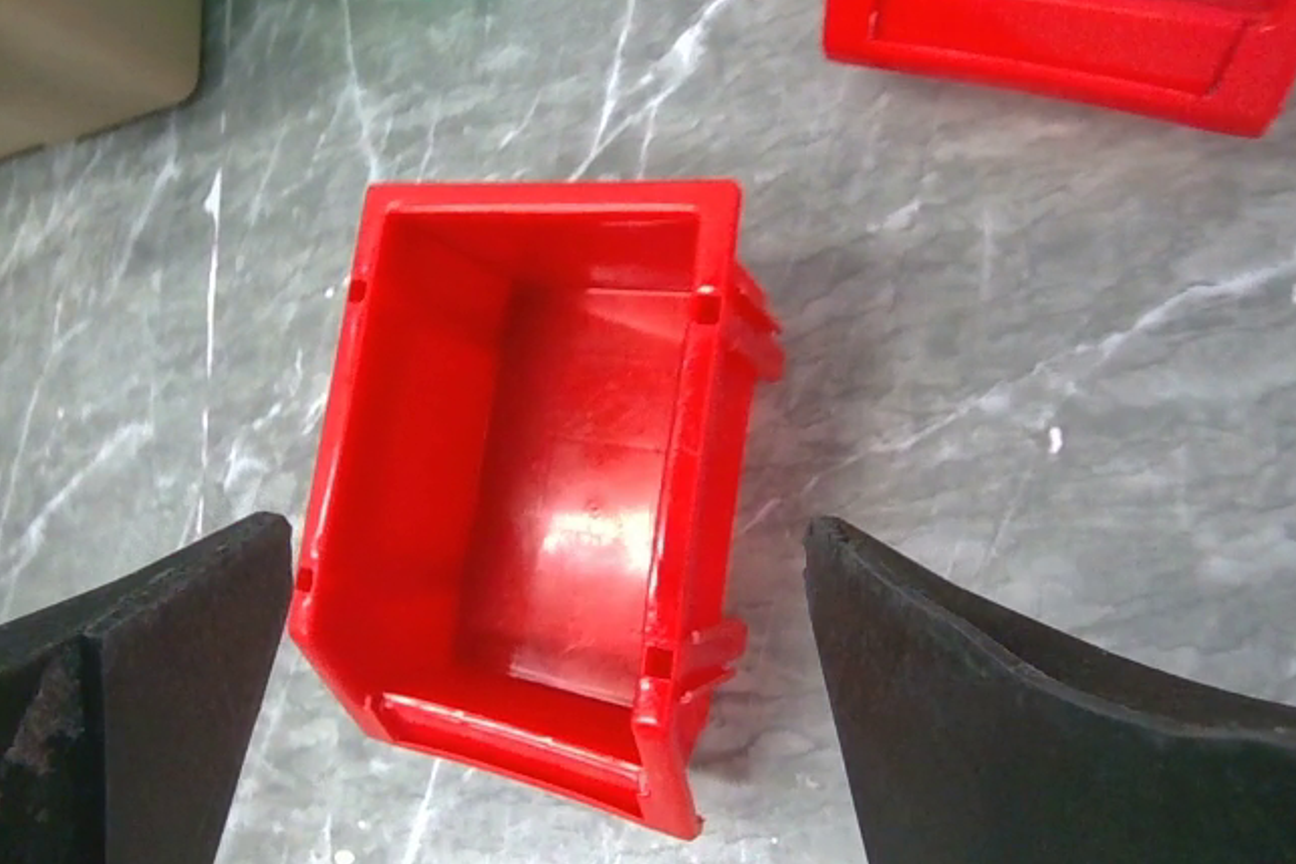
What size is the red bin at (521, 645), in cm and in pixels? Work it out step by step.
Real span: about 17.8 cm
Edges: (493, 769), (594, 184)
Span in pixels = sqrt((594 - 493)^2 + (769 - 184)^2) = 594 px
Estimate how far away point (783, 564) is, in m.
0.282
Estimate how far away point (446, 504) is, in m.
0.313
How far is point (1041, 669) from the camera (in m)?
0.081
